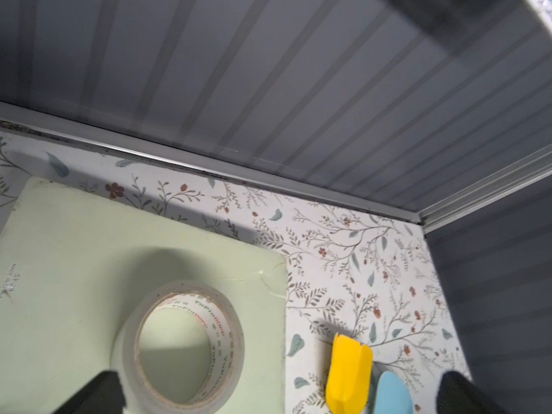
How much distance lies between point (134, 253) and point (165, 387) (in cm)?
11.2

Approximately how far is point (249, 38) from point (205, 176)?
0.180m

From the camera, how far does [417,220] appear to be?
2.449ft

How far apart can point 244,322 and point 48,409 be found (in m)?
0.170

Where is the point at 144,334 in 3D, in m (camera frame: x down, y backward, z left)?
(0.103, -0.285, 0.113)

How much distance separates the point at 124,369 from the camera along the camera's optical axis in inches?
9.06

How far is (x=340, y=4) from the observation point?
1.011ft

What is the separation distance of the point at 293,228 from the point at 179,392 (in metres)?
0.265

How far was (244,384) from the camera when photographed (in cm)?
31.8

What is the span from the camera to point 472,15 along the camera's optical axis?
337 millimetres

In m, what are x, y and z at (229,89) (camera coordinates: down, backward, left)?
(-0.128, -0.380, 0.054)

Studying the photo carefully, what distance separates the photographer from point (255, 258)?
381mm

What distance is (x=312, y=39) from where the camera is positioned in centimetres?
33.8

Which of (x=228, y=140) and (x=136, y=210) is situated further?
(x=228, y=140)

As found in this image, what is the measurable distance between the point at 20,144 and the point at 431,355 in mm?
636

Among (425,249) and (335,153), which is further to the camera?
(425,249)

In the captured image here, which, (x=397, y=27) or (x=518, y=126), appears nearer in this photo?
(x=397, y=27)

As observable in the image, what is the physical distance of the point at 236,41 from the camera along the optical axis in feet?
1.081

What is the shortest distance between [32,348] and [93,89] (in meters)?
0.245

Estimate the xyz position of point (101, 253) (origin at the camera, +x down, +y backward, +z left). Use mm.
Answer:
(38, -290, 153)

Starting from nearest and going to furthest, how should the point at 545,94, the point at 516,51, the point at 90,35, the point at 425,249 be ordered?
the point at 90,35
the point at 516,51
the point at 545,94
the point at 425,249

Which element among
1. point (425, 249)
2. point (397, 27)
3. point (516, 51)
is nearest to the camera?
point (397, 27)

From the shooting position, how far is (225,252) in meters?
0.361
